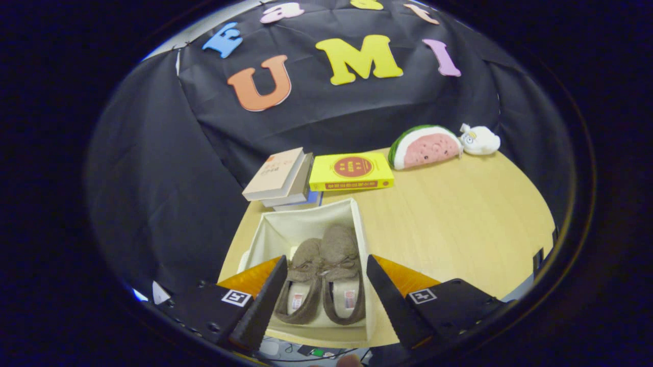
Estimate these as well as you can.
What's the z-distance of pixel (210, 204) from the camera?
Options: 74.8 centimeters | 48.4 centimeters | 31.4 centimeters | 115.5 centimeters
74.8 centimeters

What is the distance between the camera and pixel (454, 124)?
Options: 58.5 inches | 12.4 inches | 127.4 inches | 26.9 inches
26.9 inches

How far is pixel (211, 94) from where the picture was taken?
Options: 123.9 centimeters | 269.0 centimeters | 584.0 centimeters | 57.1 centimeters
57.1 centimeters

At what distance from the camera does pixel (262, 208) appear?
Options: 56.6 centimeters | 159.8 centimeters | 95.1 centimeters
56.6 centimeters

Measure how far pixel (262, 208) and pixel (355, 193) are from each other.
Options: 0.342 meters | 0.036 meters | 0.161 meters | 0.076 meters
0.342 meters

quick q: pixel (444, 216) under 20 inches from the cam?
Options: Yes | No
Yes

